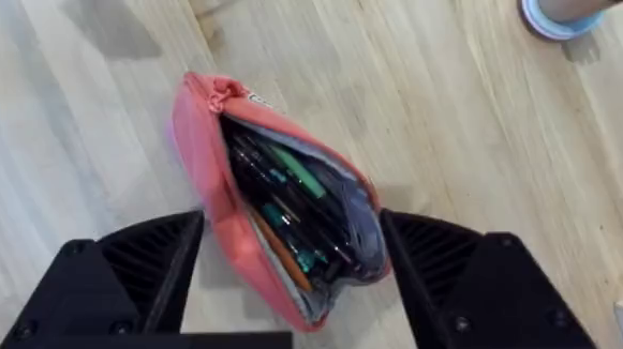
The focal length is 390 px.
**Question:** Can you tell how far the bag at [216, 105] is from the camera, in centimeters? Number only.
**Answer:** 26.4

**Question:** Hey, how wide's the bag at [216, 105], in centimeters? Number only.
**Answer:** 10.5

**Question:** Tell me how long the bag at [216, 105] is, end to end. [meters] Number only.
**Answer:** 0.212

